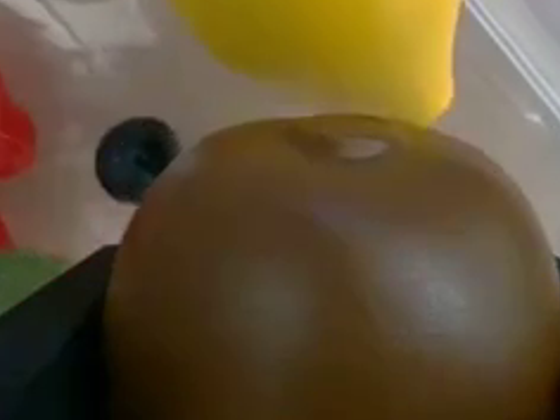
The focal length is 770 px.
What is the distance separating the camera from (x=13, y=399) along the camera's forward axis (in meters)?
0.065

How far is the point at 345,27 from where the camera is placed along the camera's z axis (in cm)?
10.6

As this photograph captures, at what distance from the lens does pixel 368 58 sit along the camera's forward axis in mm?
109

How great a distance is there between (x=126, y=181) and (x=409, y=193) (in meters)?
0.081

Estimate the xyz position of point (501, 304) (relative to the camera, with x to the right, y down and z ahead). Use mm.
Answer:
(21, 9, 74)

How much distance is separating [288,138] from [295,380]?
0.082ft

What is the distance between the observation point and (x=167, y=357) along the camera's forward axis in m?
0.074

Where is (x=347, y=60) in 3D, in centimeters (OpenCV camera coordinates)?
(1.0, -2.1, 10.9)

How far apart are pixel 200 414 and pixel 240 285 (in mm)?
13

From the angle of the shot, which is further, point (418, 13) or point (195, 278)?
point (418, 13)

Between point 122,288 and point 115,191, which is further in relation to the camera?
point 115,191

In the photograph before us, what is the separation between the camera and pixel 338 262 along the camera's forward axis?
0.070m

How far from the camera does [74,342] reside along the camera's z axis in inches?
3.06

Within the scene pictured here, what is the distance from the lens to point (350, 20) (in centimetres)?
10.5

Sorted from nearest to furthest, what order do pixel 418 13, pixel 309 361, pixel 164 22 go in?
pixel 309 361, pixel 418 13, pixel 164 22

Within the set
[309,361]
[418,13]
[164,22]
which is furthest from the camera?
[164,22]

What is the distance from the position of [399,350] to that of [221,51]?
0.063m

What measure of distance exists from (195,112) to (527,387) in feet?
0.292

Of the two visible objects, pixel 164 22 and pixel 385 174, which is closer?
pixel 385 174

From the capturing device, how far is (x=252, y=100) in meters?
0.146

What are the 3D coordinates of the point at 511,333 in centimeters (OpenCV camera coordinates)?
(2.1, 1.1, 7.4)

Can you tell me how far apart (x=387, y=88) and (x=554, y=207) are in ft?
0.199

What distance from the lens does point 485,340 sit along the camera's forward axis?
0.072 metres
